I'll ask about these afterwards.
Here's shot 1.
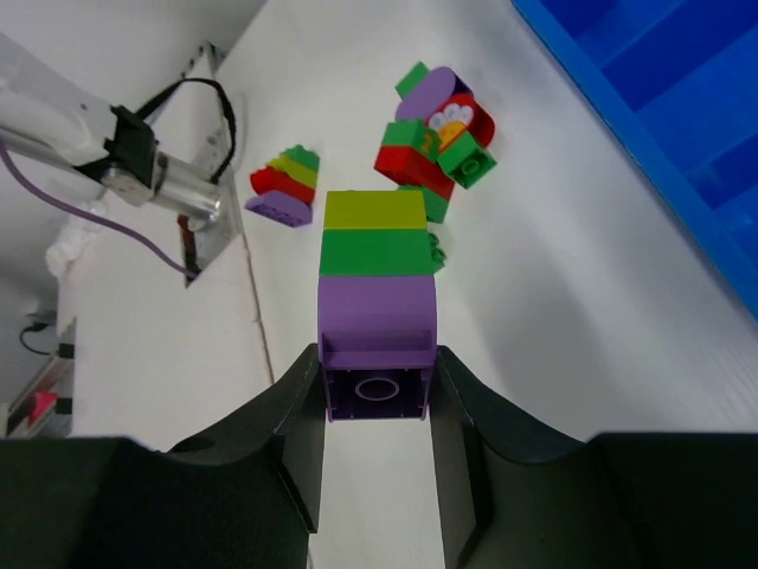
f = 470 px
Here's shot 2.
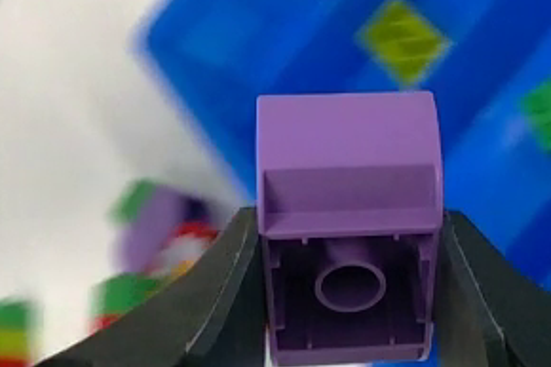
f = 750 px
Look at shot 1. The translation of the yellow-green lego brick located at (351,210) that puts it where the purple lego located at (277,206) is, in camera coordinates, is 98 millimeters left, 58 millimeters up and 318 millimeters forward.
